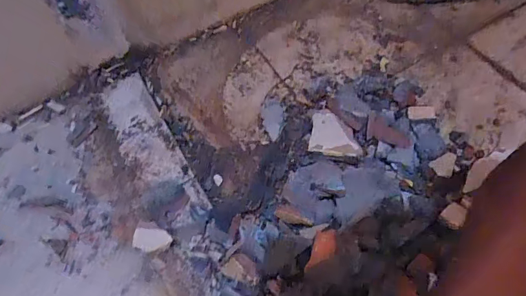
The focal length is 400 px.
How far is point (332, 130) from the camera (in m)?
0.65
